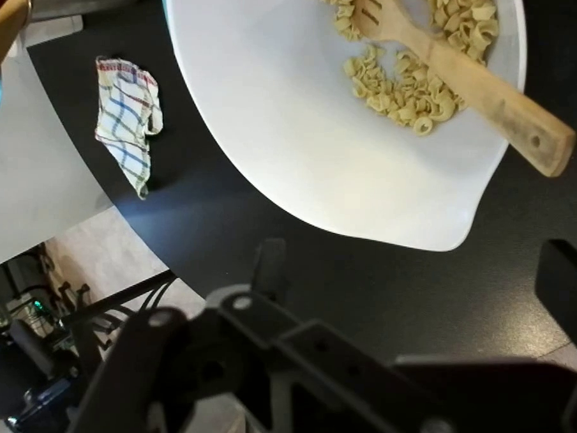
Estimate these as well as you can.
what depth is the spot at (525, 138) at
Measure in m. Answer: 0.236 m.
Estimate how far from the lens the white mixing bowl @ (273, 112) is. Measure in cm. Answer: 44.9 cm.
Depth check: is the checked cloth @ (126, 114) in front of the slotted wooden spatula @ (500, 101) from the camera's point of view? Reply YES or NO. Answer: NO.
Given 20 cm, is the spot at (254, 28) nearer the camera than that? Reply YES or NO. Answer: NO.
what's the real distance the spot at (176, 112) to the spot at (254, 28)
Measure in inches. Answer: 12.5 in.
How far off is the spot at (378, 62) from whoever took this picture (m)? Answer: 0.465 m.
